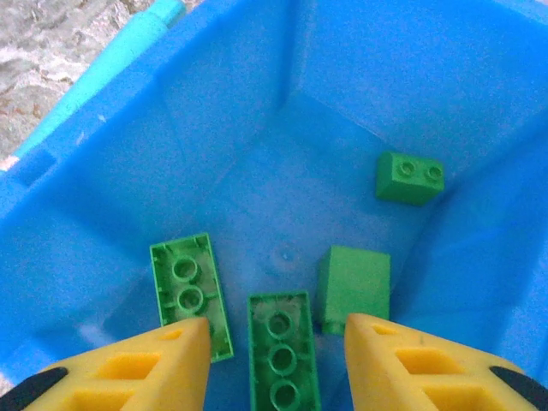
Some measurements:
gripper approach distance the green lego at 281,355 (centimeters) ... 5
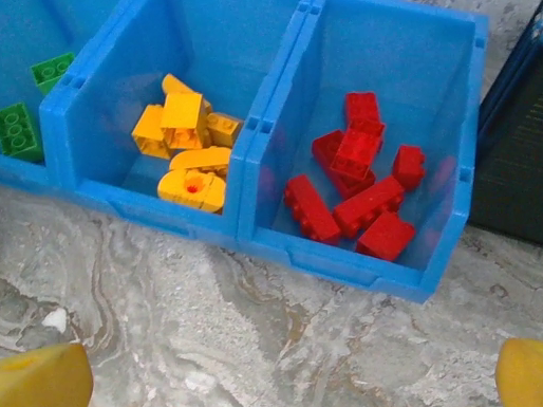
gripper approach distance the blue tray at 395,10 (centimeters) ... 33
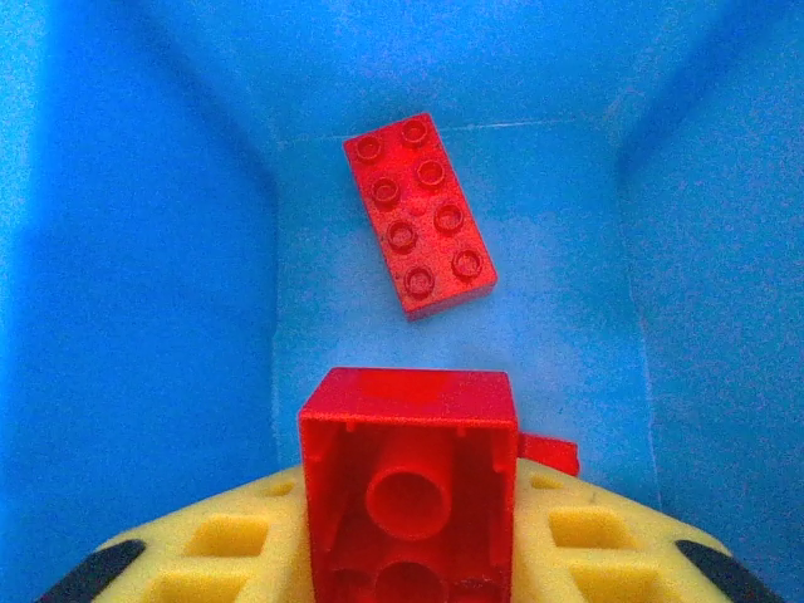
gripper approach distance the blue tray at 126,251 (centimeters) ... 2
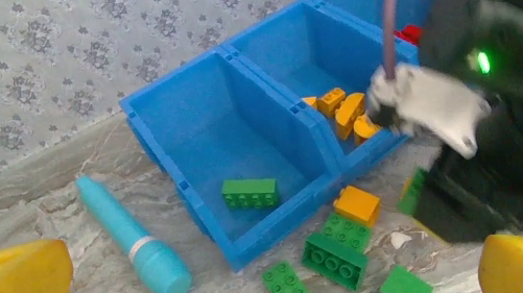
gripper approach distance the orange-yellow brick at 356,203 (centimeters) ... 29
